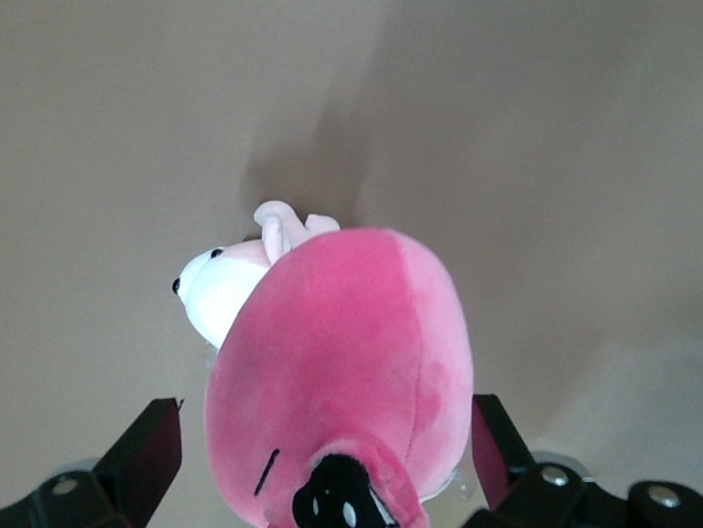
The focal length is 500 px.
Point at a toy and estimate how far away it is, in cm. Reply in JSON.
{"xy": [339, 393], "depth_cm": 17.4}
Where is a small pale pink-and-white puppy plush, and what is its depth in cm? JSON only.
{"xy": [217, 281], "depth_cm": 40.2}
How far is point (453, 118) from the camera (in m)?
0.508
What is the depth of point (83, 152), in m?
0.514
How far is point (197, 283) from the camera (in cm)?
40.7
